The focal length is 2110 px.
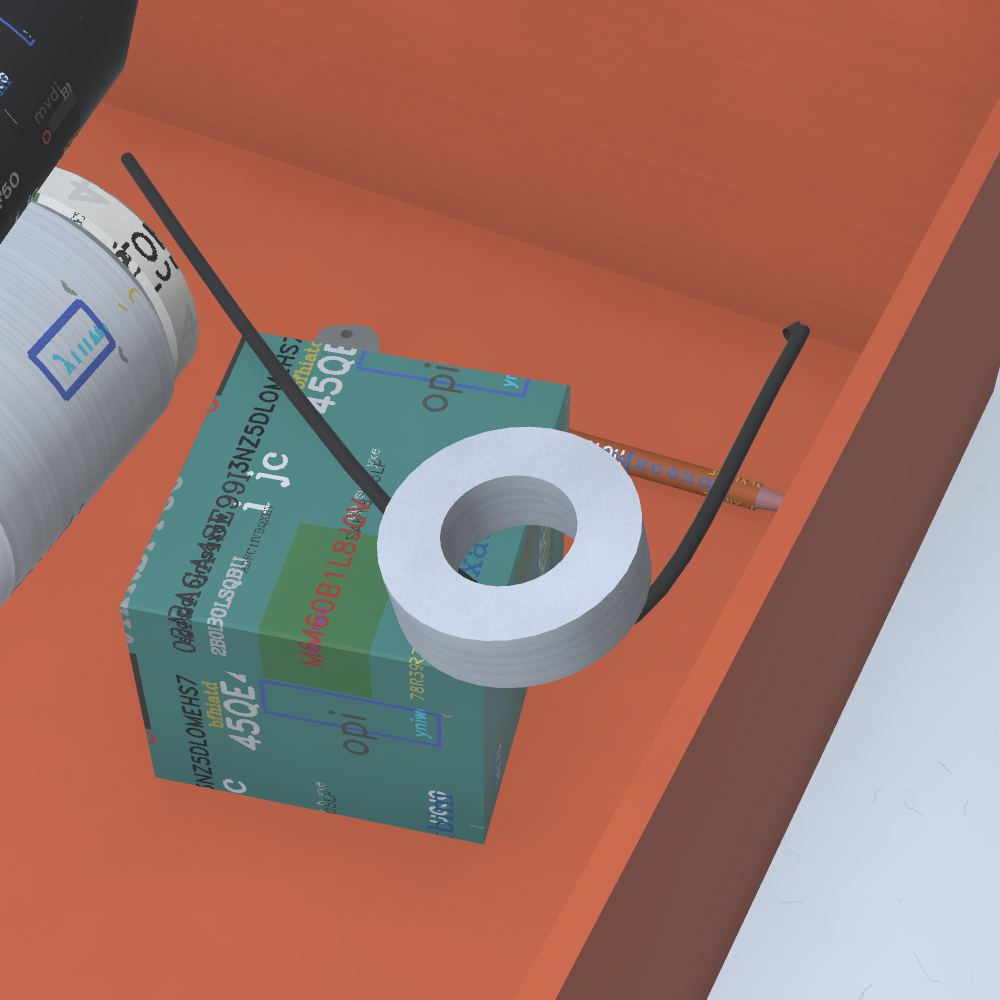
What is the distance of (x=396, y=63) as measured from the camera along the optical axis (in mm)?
698

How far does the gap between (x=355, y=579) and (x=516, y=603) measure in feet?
0.23

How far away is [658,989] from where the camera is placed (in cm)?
45.8

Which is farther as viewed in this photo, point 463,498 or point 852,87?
point 852,87

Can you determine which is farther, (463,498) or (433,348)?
(433,348)

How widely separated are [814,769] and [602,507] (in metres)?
0.14

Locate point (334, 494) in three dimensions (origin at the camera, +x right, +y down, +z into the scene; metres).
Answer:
(-0.043, -0.001, 0.549)

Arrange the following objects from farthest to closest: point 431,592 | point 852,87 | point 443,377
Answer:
1. point 852,87
2. point 443,377
3. point 431,592

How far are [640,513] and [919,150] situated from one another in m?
0.20

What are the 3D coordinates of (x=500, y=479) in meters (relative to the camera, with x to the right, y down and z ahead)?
(0.000, -0.005, 0.495)

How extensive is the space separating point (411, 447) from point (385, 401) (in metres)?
0.02

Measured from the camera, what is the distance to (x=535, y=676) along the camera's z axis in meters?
0.48

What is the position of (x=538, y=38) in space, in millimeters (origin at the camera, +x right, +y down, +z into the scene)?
(12, -145, 663)

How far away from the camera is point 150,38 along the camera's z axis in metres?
0.74

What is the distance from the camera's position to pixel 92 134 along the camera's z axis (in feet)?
2.51

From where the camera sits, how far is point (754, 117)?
2.118 feet

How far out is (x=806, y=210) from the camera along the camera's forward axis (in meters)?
0.66

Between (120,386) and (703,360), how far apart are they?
21.5 cm

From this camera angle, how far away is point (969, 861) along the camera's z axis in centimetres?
56.9

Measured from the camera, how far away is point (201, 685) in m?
0.54

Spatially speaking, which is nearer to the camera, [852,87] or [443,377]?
[443,377]

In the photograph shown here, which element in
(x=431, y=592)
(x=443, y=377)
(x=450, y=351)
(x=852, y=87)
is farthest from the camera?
(x=450, y=351)

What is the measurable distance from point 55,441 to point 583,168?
23.0 centimetres
